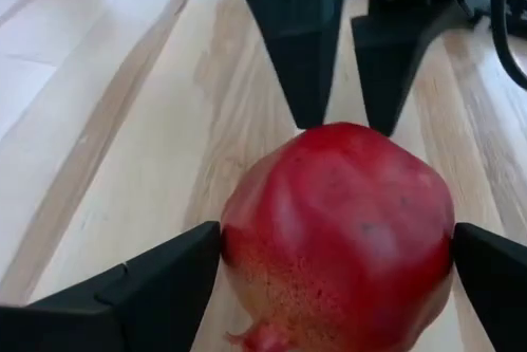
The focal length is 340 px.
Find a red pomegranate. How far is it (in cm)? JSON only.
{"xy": [339, 223], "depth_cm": 8.7}
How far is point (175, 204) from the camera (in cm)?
14.5
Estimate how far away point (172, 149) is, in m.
0.159
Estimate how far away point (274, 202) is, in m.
0.092
